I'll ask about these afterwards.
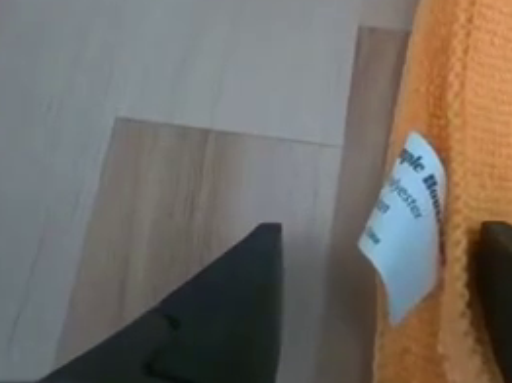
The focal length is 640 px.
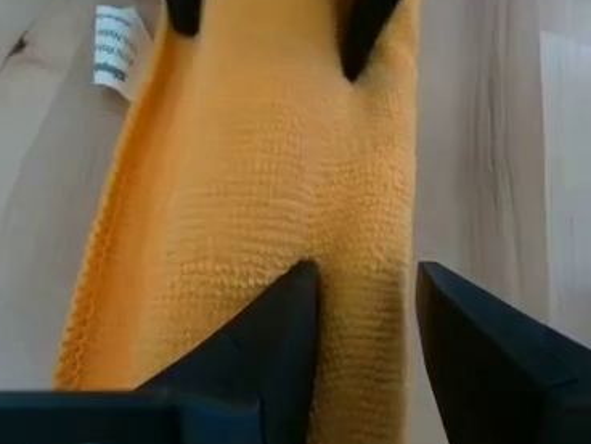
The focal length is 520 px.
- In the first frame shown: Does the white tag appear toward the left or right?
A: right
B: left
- A
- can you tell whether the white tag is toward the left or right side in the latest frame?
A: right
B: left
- B
